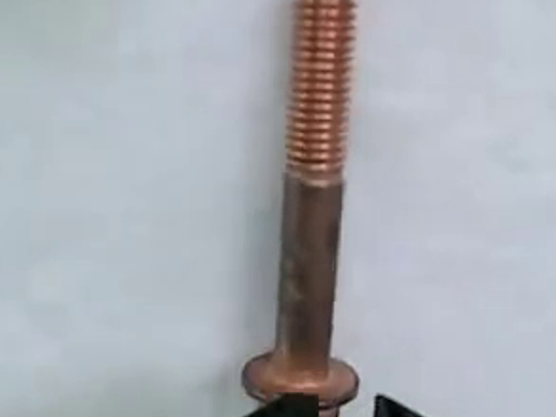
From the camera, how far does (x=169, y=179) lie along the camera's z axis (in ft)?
0.49

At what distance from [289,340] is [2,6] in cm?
6.9

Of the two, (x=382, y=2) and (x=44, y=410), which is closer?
(x=382, y=2)

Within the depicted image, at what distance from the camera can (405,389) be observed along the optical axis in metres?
0.17

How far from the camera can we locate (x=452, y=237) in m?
0.16

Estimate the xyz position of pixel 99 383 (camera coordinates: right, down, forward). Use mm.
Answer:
(-33, 33, 162)

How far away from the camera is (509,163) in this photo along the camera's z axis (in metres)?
0.15

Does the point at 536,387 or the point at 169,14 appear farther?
the point at 536,387

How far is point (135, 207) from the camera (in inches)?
5.91

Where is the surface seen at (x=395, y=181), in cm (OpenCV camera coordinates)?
(2.1, -0.5, 15.2)

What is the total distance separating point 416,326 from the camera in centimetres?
16.3

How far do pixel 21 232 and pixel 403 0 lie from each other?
2.92 inches

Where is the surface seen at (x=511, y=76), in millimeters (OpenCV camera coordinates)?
(40, -23, 147)

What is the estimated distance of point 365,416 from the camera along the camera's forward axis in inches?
6.65

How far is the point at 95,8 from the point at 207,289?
0.166 feet

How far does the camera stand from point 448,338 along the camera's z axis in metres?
0.17

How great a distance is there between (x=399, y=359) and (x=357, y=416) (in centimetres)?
1.5

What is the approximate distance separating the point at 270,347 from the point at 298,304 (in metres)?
0.02

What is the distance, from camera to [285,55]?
0.14 m
